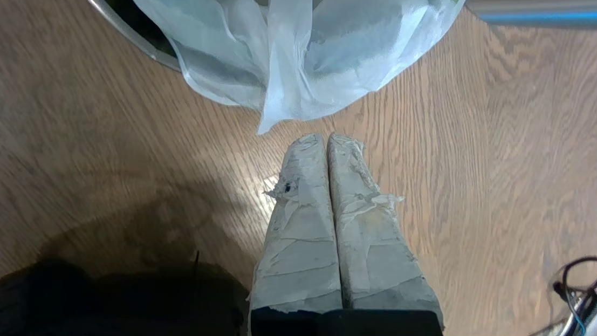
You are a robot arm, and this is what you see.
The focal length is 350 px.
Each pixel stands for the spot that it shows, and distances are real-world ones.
distance the point at (226, 168) to the point at (129, 84) = 16 centimetres
the point at (141, 81)-to-point at (587, 120) depth gap = 20 centimetres
the point at (457, 33) behind the point at (129, 84) (depth) = 8 centimetres
the point at (80, 223) range from camera = 48 centimetres
